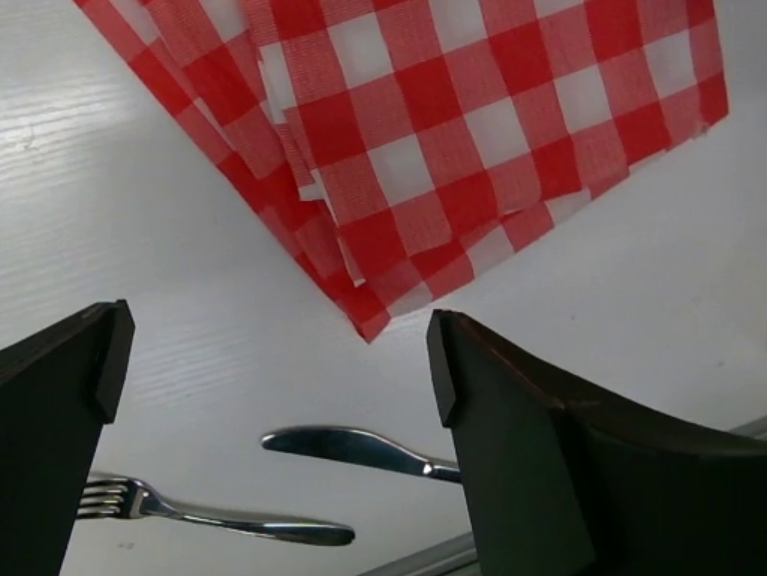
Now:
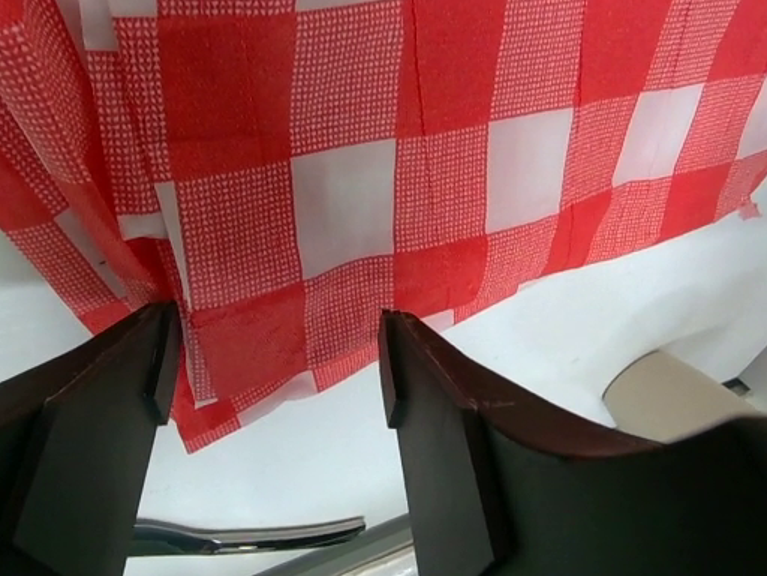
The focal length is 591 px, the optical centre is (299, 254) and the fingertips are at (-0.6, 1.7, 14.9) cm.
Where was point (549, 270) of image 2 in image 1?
[548, 194]
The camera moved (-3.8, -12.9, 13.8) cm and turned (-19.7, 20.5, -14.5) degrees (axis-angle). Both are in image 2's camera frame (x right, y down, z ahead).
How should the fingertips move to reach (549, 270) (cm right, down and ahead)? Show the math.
Same point in image 1: (548, 194)
Lens distortion: small
With the camera's turn undone = (548, 194) rotated by (19.7, -20.5, 14.5) degrees = (366, 28)
Disparity in y = 28 − 270 = -242 px
Pixels from centre = 28 − 254 = -226 px
Depth = (focal length × move down − pixels from centre × move ahead) / disparity = (591 × (-12.9) − (-226) × 13.8) / (-242) = (-7623.9 − (-3118.8)) / (-242) = -4505.1 / (-242) = 18.6 cm
Right of the camera = (x − centre x) × depth / focal length = (549 − 299) × 18.6 / 591 = 7.9 cm
Down from the camera = (y − centre y) × depth / focal length = (270 − 254) × 18.6 / 591 = 0.5 cm
Offset = (right, down, depth) − fingertips = (7.9, 0.5, 18.6) − (-0.6, 1.7, 14.9) = (8.5, -1.2, 3.7) cm
Between the fingers? no
